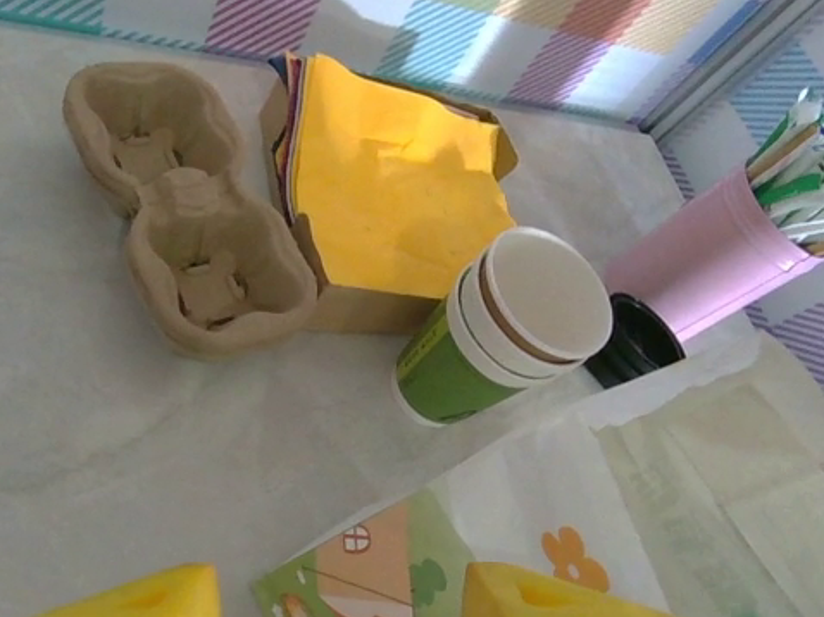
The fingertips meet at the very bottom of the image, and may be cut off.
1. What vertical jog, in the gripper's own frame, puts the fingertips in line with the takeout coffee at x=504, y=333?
Down: 0.087 meters.
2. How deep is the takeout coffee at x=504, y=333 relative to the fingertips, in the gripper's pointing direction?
0.272 meters.
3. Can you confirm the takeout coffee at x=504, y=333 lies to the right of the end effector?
Yes.
